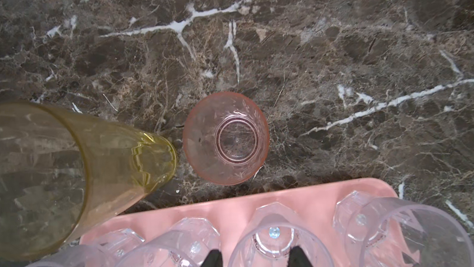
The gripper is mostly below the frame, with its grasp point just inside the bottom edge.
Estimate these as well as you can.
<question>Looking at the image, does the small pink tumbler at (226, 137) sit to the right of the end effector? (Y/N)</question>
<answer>N.</answer>
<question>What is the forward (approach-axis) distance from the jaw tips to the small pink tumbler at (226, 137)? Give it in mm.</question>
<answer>163 mm more.</answer>
